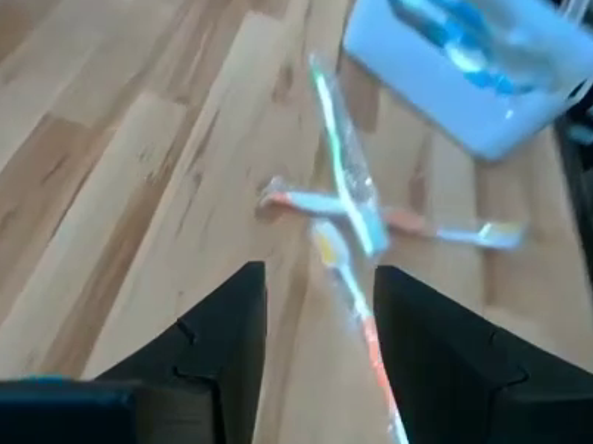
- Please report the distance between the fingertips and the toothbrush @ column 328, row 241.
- 203mm.
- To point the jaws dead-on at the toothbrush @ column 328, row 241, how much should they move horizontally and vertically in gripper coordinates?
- Right by 24mm; down by 71mm.
